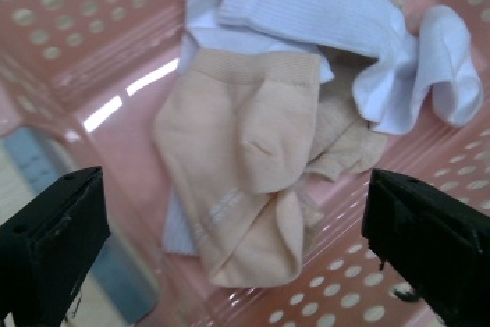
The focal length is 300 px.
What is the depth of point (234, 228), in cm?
15.9
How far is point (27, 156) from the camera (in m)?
0.10
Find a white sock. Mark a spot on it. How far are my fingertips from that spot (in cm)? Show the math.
Where the fingertips would meet: at (234, 184), depth ≈ 11.2 cm
White sock: at (208, 35), depth ≈ 18.5 cm
Forward = object depth − fingertip depth = 18.5 − 11.2 = 7.3 cm
Right of the fingertips ≈ -0.9 cm
Down from the fingertips ≈ -8.7 cm
Straight-line distance = √(forward² + right² + down²) = √(7.3² + (-0.9)² + (-8.7)²) = 11.4 cm
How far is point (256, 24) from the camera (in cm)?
18.0
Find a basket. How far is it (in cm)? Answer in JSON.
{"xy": [64, 63], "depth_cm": 18.1}
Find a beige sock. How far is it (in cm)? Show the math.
Position in the image: (249, 226)
Edge pixels: (236, 54), (238, 285)
Size in the image = √((238 − 236)² + (285 − 54)²) = 231 px
Actual size ≈ 12.5 cm
Distance from the camera = focal length × actual size ÷ size in the image = 300 × 12.5 ÷ 231 = 16.2 cm
